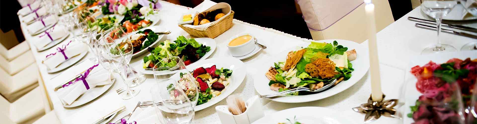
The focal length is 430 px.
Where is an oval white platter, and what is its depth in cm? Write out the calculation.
Position in the image: (332, 91)
Endpoints: (256, 87), (368, 61)
Span in pixels = √((368 - 256)² + (87 - 61)²) = 115 px
Physical span ≈ 30.0 cm
Distance = focal length × physical span / span in pixels = 430 × 30.0 / 115 = 112.2 cm
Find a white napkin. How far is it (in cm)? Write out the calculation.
Position in the image: (80, 86)
Endpoints: (59, 99), (108, 72)
Span in pixels = √((108 - 59)² + (99 - 72)²) = 56 px
Physical span ≈ 19.3 cm
Distance = focal length × physical span / span in pixels = 430 × 19.3 / 56 = 148.2 cm
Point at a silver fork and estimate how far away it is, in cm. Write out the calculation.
Position in the image: (298, 89)
Endpoints: (259, 96), (336, 81)
Span in pixels = √((336 - 259)² + (96 - 81)²) = 78 px
Physical span ≈ 19.2 cm
Distance = focal length × physical span / span in pixels = 430 × 19.2 / 78 = 105.8 cm
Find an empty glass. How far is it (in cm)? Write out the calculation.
Position in the image: (114, 61)
Endpoints: (102, 37), (133, 96)
Span in pixels = √((133 - 102)² + (96 - 37)²) = 67 px
Physical span ≈ 21.8 cm
Distance = focal length × physical span / span in pixels = 430 × 21.8 / 67 = 139.9 cm
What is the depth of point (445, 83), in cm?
71.8
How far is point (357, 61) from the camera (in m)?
1.134
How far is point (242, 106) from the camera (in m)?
1.028
